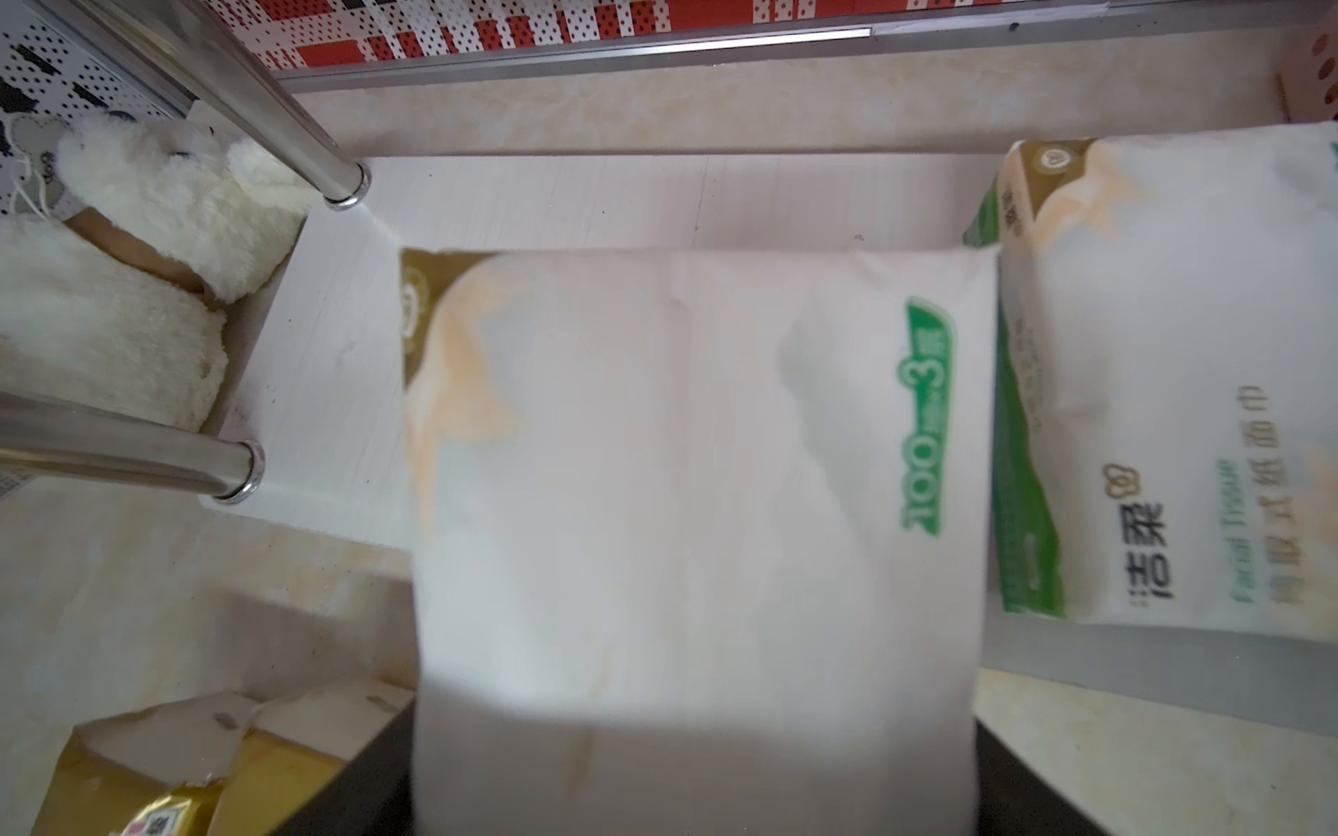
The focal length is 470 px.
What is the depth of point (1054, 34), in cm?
32.4
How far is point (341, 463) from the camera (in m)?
0.225
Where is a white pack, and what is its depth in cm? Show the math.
Location: (1168, 416)
Edge pixels: (1152, 136), (1152, 624)
Size in the image = 624 - 136 = 488 px
Actual size ≈ 13.0 cm
Depth = focal length * actual size / size in the image = 470 * 13.0 / 488 = 12.5 cm
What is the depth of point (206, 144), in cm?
31.1
